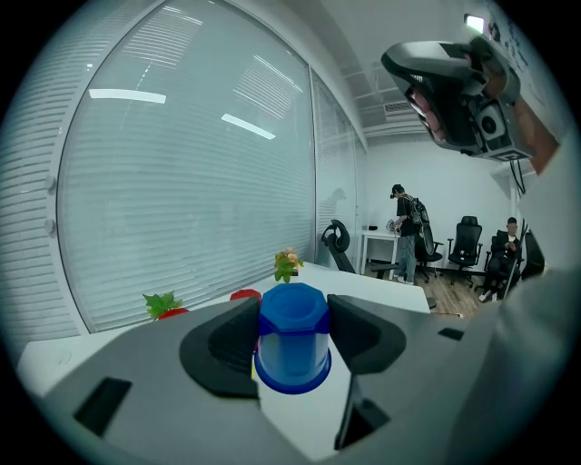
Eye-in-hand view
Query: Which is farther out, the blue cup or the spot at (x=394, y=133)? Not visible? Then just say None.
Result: the spot at (x=394, y=133)
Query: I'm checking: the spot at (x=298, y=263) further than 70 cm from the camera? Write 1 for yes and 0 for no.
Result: 0
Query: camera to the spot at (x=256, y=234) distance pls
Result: approximately 52.4 cm
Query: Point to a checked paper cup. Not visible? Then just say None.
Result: None
